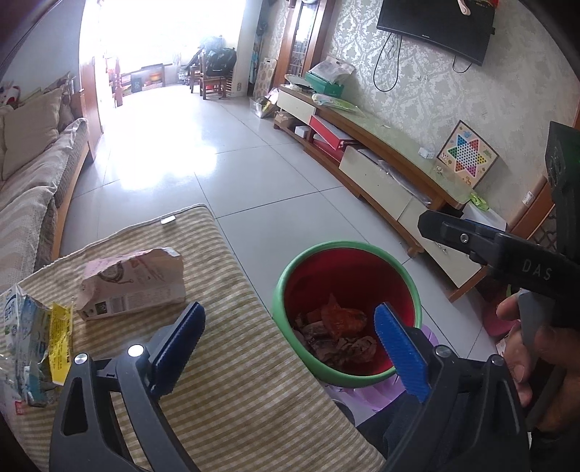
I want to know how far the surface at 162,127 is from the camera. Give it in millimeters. Close to 1547 mm.
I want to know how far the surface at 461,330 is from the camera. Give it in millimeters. Close to 795 mm.
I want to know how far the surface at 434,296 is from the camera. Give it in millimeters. Close to 903 mm.
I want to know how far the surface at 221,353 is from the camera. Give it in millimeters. Close to 219 mm.
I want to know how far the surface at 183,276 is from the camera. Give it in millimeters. Close to 268 mm.
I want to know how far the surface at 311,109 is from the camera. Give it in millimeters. Close to 1279 mm.
